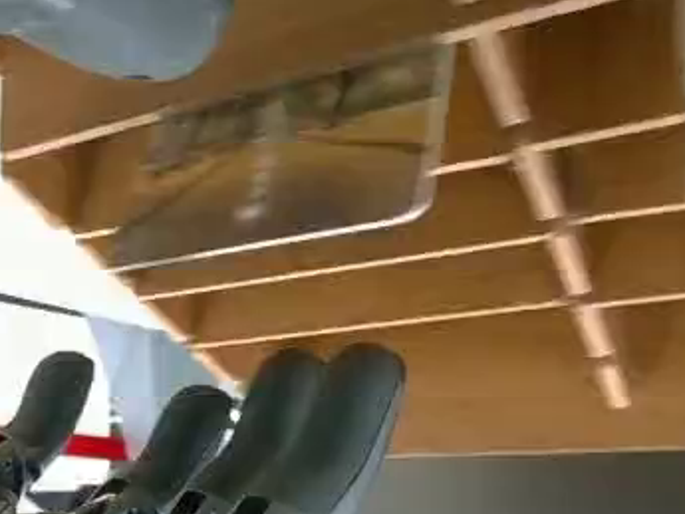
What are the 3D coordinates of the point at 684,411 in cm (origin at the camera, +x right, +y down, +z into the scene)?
(8.3, 3.9, 22.3)

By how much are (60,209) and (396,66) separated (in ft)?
0.293

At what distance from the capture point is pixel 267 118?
0.145 metres

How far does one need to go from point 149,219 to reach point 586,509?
20.7cm

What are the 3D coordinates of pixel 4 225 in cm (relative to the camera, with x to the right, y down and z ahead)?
(-18.3, -1.8, 44.9)

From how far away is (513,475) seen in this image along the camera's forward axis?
0.305m

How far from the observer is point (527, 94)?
15.2 centimetres

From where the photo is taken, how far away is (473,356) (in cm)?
25.0

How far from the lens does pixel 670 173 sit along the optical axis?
16.3 centimetres

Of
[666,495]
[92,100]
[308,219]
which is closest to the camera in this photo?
[308,219]

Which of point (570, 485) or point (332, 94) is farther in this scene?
point (570, 485)

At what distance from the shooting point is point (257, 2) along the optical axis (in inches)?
6.04

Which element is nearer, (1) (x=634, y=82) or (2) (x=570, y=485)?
(1) (x=634, y=82)

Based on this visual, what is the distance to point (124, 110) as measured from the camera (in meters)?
0.160

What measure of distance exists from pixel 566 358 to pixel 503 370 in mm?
17

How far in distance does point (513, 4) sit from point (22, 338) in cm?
396.6

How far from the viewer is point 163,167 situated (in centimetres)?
14.7

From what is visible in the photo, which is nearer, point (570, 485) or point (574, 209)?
point (574, 209)

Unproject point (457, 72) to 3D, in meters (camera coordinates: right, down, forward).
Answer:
(0.020, -0.033, 0.166)

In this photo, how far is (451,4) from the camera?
137 millimetres

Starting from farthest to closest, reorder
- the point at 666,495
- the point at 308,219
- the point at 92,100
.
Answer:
1. the point at 666,495
2. the point at 92,100
3. the point at 308,219

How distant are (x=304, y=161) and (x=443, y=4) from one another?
0.104ft
